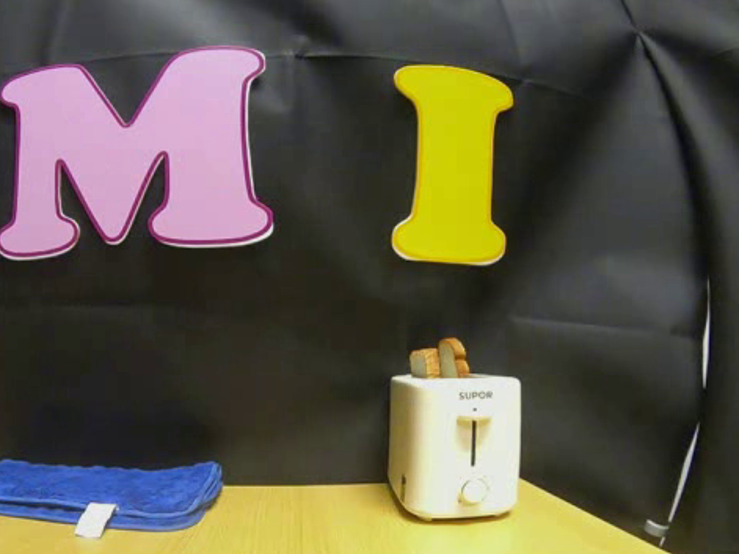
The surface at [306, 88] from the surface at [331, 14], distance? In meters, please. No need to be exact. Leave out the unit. 0.15
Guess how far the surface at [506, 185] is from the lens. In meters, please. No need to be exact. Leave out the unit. 0.66
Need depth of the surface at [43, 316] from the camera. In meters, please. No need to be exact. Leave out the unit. 0.56
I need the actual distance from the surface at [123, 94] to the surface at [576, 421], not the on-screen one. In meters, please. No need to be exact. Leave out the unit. 0.79
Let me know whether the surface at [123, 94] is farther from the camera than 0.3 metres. Yes
